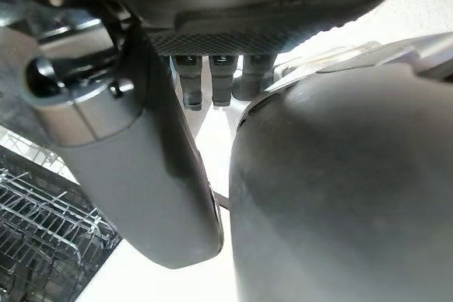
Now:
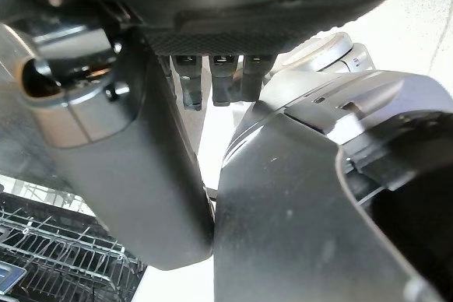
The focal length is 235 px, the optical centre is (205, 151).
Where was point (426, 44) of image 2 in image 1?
hidden
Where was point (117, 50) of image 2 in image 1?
moved
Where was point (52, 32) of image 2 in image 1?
moved
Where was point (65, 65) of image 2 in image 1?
on the gripper
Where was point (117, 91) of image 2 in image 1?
moved
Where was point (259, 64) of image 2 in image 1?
on the gripper
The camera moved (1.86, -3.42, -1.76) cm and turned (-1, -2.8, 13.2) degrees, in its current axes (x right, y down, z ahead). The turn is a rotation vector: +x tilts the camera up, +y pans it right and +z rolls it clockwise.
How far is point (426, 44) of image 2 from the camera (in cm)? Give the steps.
In image 1: hidden, so can't triangulate
Depth by eye ≈ 67.5 cm
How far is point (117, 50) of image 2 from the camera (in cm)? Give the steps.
In image 1: it moved, so can't triangulate
Depth by eye ≈ 4.5 cm
